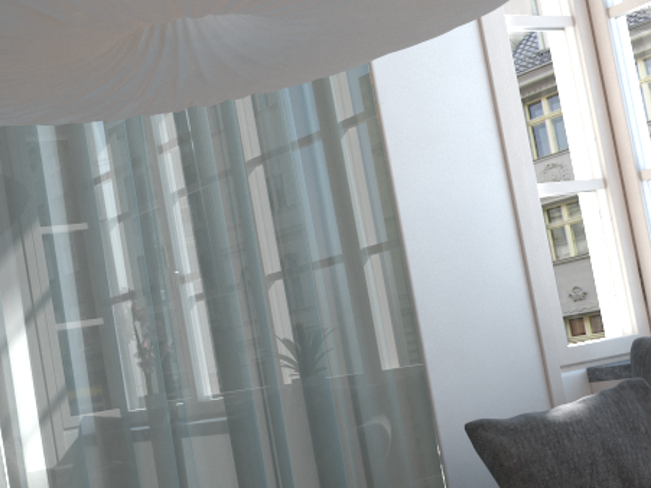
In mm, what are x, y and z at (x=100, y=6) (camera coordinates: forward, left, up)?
(1584, 281, 297)

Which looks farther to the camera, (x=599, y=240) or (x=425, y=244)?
(x=599, y=240)

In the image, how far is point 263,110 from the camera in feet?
11.3

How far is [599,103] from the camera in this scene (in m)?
4.24

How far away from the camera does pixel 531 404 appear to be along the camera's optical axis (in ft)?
12.6

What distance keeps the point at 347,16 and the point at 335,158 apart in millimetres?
1694

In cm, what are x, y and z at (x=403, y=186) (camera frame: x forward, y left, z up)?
(369, -22, 16)

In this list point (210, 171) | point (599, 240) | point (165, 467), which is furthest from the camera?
point (599, 240)

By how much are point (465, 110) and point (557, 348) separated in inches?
30.1

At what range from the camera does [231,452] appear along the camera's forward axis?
318 centimetres

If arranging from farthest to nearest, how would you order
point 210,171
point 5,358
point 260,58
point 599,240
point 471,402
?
1. point 599,240
2. point 471,402
3. point 210,171
4. point 5,358
5. point 260,58

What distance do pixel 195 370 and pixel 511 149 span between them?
1.32m

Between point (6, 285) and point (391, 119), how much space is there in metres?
1.31

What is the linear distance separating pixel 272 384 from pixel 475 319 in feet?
2.45

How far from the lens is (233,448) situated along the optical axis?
319 cm

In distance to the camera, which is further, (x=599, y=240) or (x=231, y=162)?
(x=599, y=240)

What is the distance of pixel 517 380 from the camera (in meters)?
3.82

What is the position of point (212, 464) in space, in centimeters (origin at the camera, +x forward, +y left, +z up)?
(315, 28, -55)

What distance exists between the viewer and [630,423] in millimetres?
3248

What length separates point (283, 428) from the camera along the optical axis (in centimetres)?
329

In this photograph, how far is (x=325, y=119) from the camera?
11.7 feet

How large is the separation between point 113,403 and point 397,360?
0.89m

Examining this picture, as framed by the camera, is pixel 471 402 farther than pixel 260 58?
Yes
